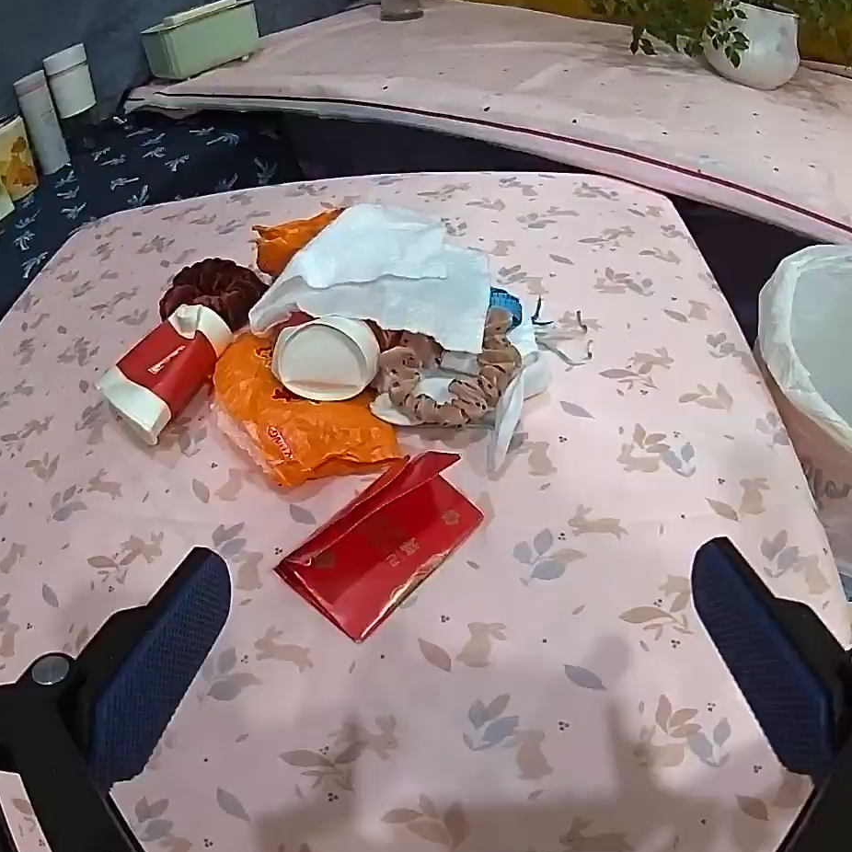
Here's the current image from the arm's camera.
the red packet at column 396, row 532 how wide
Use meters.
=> ~0.050 meters
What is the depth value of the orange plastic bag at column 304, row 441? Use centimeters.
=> ~29.6 centimeters
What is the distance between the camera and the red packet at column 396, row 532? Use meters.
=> ~0.266 meters
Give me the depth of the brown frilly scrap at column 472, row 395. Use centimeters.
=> ~30.4 centimeters
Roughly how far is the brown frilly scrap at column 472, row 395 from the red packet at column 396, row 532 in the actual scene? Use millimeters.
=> ~84 millimeters
